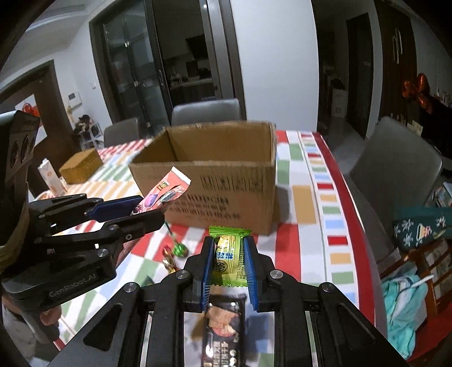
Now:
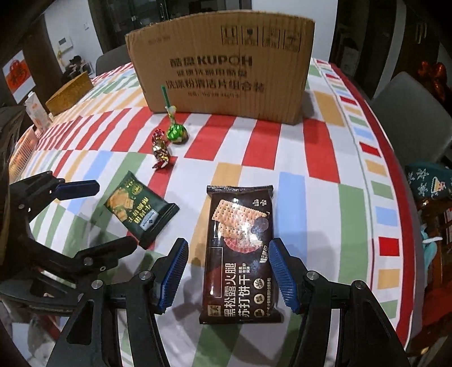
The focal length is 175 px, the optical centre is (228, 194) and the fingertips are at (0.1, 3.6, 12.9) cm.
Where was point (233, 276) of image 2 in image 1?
[218, 348]
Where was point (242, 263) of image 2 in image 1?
[223, 341]
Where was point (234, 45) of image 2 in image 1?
[213, 190]
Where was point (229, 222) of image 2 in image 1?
[215, 319]
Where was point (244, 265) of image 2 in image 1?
[225, 343]
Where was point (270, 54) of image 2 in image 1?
[240, 196]
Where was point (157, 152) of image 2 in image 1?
[167, 265]
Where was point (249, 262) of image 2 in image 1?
[227, 341]
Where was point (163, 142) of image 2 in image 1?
[170, 256]
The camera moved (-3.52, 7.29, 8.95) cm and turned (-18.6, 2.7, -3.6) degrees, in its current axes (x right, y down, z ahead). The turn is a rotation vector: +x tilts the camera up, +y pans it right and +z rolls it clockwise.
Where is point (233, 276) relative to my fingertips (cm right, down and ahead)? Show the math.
In image 1: (218, 348)
Lens distortion: too large to triangulate
Estimated depth ≈ 11.8 cm
Right of the camera ≈ 0.4 cm
Down from the camera ≈ 6.0 cm
Offset = (right, down, depth) − fingertips = (0.4, 6.0, 11.8) − (0.1, 3.6, 12.9) = (0.3, 2.4, -1.1) cm
Would the fingertips close on that exact spot? no
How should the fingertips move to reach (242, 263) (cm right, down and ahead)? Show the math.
In image 1: (223, 341)
Lens distortion: too large to triangulate
Estimated depth ≈ 12.2 cm
Right of the camera ≈ 1.0 cm
Down from the camera ≈ 5.1 cm
Offset = (right, down, depth) − fingertips = (1.0, 5.1, 12.2) − (0.1, 3.6, 12.9) = (0.9, 1.5, -0.7) cm
Would the fingertips close on that exact spot? maybe
